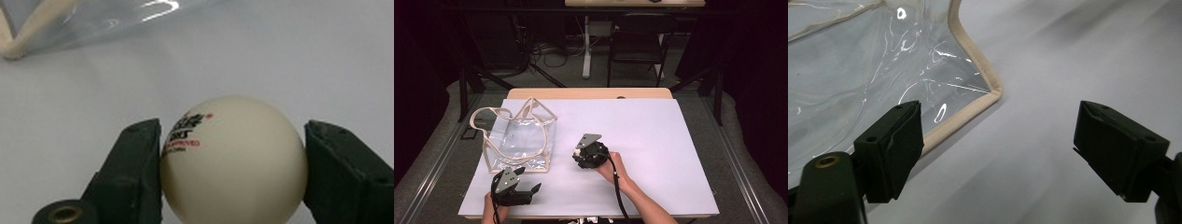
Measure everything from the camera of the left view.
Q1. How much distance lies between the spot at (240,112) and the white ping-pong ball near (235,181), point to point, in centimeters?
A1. Estimated: 1.7 centimeters.

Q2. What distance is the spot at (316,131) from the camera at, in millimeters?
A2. Maybe 92 millimeters.

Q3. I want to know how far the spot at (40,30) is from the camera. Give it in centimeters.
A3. It's 17.1 centimeters away.

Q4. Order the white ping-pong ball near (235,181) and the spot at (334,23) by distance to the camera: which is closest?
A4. The white ping-pong ball near (235,181), it seems.

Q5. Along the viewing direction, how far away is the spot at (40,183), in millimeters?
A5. It's 152 millimeters away.

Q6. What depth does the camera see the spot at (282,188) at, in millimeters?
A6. 82 millimeters or so.

